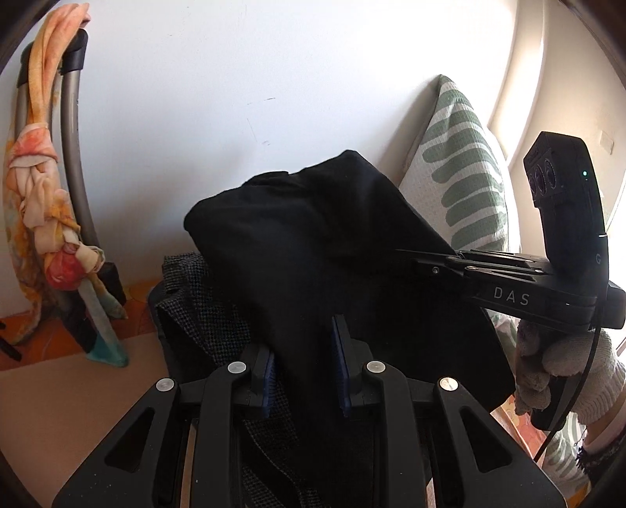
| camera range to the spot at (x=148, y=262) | 25.6 centimetres |
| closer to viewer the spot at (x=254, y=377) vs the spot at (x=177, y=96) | The spot at (x=254, y=377) |
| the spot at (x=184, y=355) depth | 14.2 centimetres |
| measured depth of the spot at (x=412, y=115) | 36.4 centimetres |
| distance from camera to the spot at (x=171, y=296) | 15.6 centimetres |
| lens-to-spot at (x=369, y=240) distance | 17.9 centimetres |
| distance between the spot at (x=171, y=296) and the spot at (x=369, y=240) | 15.5 centimetres |
